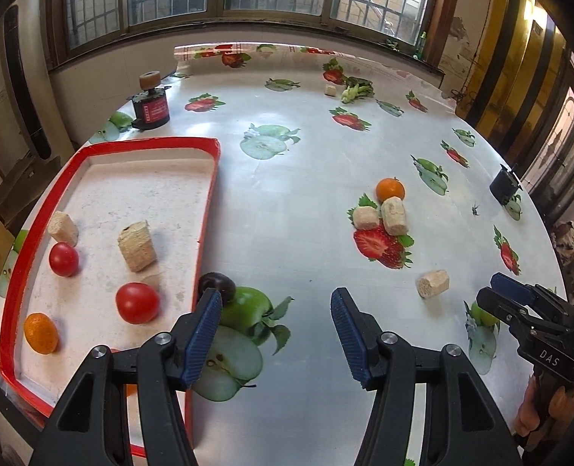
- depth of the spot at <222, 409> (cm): 12.1
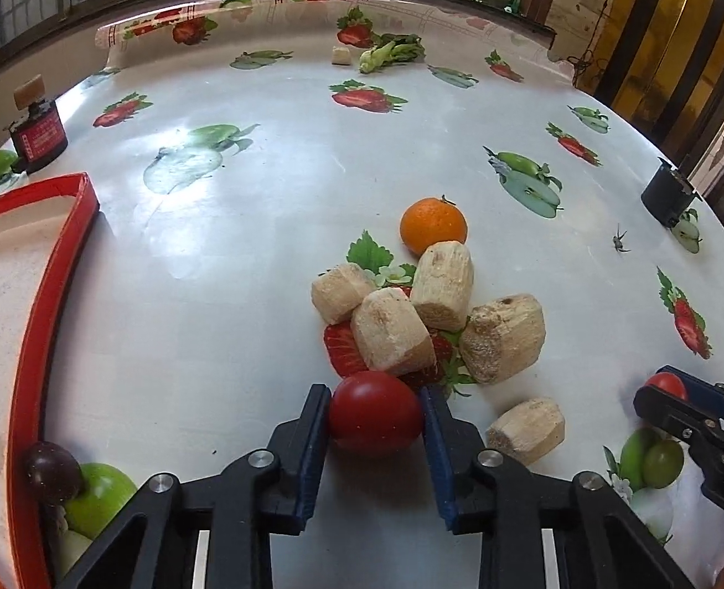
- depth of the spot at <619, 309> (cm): 18.3
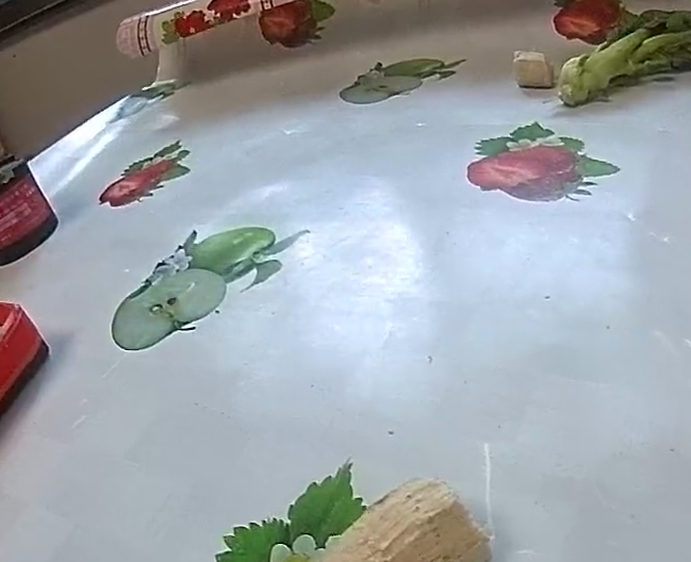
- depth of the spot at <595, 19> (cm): 48.1
